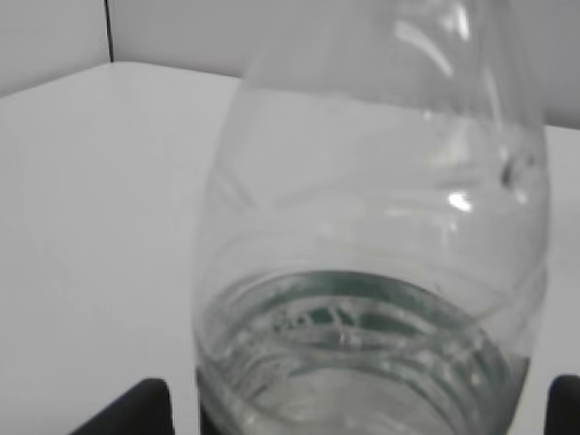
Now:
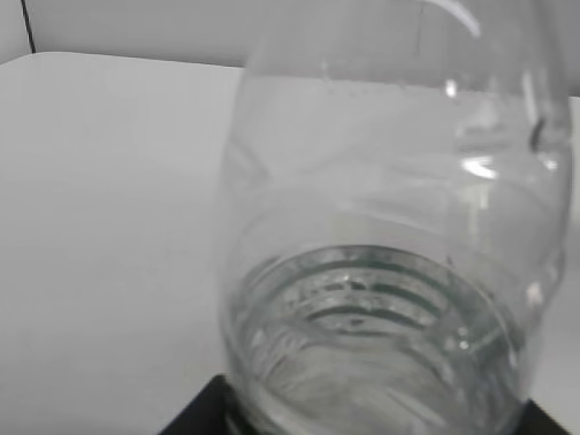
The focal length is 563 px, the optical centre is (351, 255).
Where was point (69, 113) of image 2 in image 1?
[145, 122]
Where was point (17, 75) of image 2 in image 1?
[98, 83]
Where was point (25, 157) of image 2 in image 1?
[104, 160]
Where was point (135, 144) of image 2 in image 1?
[204, 155]
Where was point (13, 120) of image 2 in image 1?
[93, 125]
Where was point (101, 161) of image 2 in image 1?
[173, 170]
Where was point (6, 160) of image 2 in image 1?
[86, 162]
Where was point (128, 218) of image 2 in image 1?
[196, 224]
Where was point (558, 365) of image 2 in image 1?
out of view
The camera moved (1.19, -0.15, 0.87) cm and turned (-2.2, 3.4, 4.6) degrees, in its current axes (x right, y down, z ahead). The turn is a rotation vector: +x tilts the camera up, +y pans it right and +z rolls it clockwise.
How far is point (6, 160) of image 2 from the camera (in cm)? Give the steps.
In image 1: (86, 162)
Lens distortion: small
With the camera's turn undone = (86, 162) rotated by (2.2, -3.4, -4.6) degrees = (34, 160)
Shift in x = 34 - 6 = 28 px
Pixels from centre = 34 - 351 = -317 px
Depth = (focal length × move right - pixels from centre × move ahead) / shift = (563 × 1.19 - (-317) × 0.87) / 28 = (669.97 - (-275.79)) / 28 = 945.76 / 28 = 33.8 cm
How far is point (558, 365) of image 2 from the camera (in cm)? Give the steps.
In image 1: out of view, so can't triangulate
Depth by eye ≈ 23.1 cm
